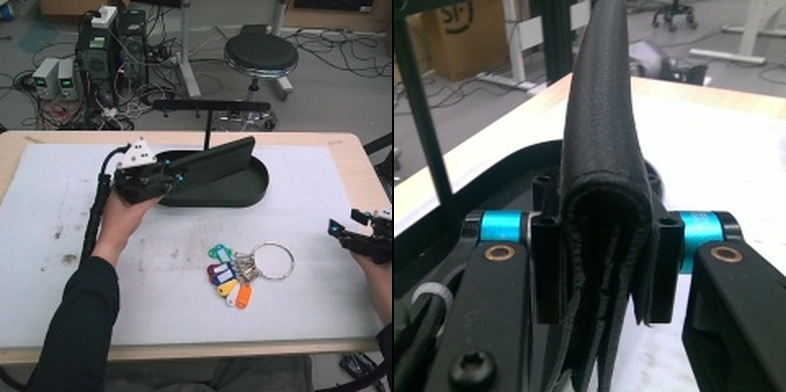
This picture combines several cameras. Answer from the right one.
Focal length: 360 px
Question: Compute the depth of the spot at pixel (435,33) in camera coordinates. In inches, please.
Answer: 86.7

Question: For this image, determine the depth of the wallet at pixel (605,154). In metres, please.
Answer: 0.079

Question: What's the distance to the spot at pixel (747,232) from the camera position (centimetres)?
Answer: 29.2

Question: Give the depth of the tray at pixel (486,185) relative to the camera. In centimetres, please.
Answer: 31.4

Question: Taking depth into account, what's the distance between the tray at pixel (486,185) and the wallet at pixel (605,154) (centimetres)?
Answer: 25.4

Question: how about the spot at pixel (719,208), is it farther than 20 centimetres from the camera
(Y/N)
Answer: Y

